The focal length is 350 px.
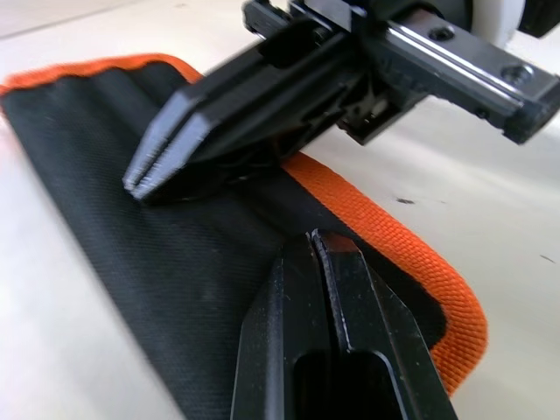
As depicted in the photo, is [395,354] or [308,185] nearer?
[395,354]

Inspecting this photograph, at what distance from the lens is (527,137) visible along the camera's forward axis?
86 millimetres

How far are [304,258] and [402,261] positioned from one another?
0.04 m

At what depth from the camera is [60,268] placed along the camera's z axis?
0.10 metres

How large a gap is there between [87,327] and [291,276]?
6.2cm

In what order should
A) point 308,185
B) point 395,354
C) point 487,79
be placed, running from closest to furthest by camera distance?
1. point 395,354
2. point 487,79
3. point 308,185

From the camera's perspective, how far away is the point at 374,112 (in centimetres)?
12.7

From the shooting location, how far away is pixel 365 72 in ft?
0.35

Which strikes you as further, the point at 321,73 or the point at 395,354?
the point at 321,73

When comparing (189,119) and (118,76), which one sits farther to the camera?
(118,76)

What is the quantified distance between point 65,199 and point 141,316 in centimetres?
5.0

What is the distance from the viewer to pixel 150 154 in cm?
10.1

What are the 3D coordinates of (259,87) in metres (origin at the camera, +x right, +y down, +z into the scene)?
(-0.006, -0.034, 0.095)

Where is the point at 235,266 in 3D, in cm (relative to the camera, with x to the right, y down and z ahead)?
(-1.2, 1.6, 9.4)

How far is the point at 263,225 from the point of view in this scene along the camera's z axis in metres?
0.11

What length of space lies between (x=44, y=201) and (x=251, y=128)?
78 mm

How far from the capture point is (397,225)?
116 millimetres

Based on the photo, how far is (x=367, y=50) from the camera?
10.3 centimetres

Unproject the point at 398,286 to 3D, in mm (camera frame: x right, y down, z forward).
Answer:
(34, 22, 99)

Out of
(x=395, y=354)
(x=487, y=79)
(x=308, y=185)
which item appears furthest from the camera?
(x=308, y=185)

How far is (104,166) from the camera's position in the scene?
0.370 feet
